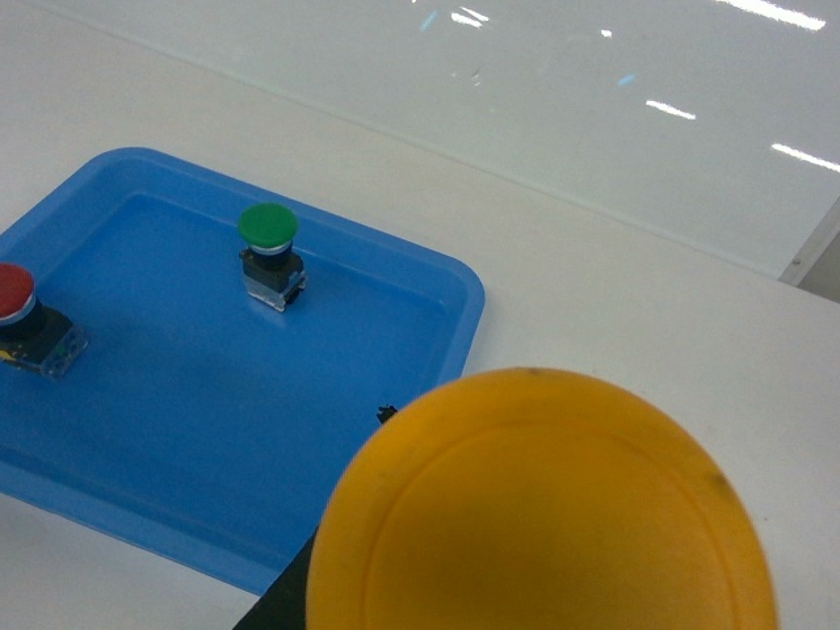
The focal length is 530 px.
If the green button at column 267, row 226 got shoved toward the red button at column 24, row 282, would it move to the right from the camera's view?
No.
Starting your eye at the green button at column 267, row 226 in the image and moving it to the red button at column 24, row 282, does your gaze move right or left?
Left.
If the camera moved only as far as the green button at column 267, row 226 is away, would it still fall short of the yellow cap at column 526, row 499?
No.
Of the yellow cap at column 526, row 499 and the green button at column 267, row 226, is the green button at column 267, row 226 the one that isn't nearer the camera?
Yes.
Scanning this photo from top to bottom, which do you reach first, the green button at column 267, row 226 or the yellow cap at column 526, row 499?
The green button.
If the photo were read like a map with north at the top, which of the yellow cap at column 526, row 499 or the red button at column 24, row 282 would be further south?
The yellow cap.
